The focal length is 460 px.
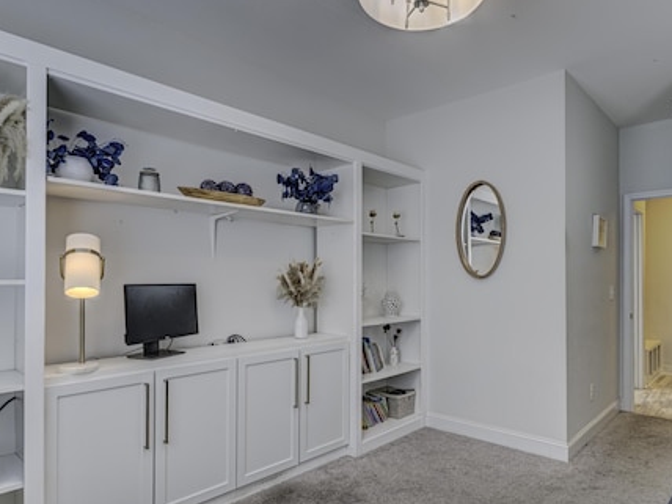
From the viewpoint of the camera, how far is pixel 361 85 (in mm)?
3638

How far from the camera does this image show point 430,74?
3.39m

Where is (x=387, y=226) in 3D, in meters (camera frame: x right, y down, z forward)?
(0.48, -0.22, 4.21)

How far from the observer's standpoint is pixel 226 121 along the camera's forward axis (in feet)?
8.74

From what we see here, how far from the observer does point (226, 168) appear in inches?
125

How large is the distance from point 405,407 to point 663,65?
3186 millimetres

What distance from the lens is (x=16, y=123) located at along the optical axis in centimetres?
198

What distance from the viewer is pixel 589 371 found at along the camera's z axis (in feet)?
11.5

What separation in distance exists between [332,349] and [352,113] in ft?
6.84

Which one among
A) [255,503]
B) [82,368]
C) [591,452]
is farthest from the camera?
[591,452]

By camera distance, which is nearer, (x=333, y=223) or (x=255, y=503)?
(x=255, y=503)

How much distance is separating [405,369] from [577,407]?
135 cm

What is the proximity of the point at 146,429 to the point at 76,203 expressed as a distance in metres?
1.21

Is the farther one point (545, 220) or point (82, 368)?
point (545, 220)

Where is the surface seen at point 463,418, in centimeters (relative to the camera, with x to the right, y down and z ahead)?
(107, 138, 366)

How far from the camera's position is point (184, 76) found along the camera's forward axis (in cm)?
303

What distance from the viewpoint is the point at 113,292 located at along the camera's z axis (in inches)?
104

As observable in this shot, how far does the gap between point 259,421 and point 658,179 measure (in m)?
4.06

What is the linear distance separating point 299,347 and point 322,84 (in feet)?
6.60

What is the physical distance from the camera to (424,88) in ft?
12.0

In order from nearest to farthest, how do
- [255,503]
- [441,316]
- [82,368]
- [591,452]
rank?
1. [82,368]
2. [255,503]
3. [591,452]
4. [441,316]

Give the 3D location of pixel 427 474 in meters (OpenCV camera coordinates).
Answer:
(0.61, 1.47, 2.91)

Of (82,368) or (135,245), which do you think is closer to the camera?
(82,368)
